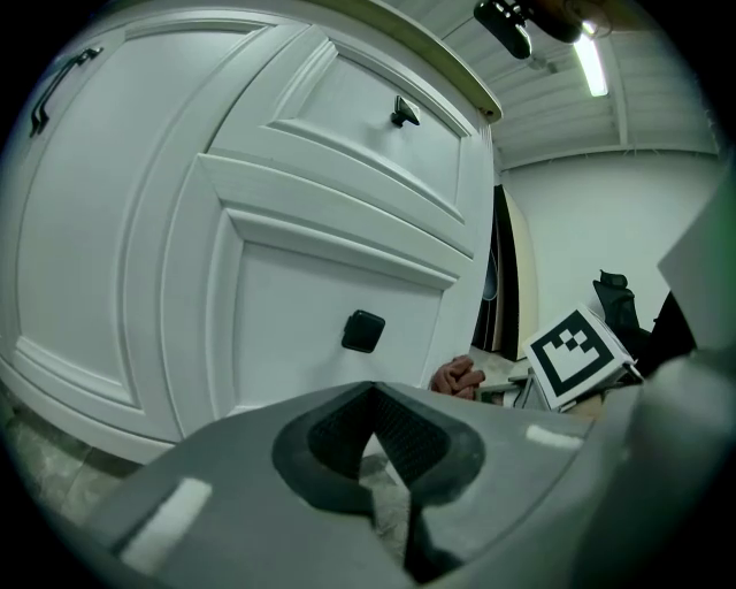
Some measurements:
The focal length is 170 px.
Of the cabinet at (x=289, y=289) and the spot at pixel (x=518, y=201), the camera is farther from the spot at pixel (x=518, y=201).
The spot at pixel (x=222, y=346) is at a depth of 91 mm.
Relative to the camera, the spot at pixel (x=389, y=434) sits at a depth of 85 mm.
The z-distance from the camera to the spot at pixel (x=516, y=274) is 1256 mm.
